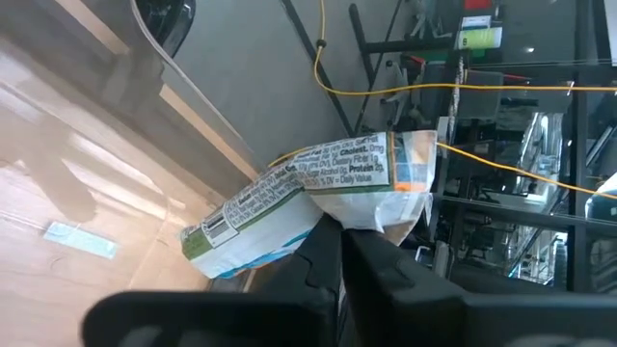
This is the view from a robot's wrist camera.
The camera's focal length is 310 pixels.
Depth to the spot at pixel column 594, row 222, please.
From the viewpoint of this photo, the spot at pixel column 594, row 222 is 2428 mm away.
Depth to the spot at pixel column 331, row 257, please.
From the viewpoint of this photo, the spot at pixel column 331, row 257 is 69 mm away.
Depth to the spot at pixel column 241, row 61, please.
From the viewpoint of this photo, the spot at pixel column 241, row 61 is 1379 mm away.
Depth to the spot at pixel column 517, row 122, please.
From the viewpoint of this photo, the spot at pixel column 517, row 122 is 2996 mm away.
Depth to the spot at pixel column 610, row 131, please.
From the viewpoint of this photo, the spot at pixel column 610, row 131 is 2774 mm away.
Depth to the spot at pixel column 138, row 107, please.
From the viewpoint of this photo, the spot at pixel column 138, row 107 is 176 mm away.
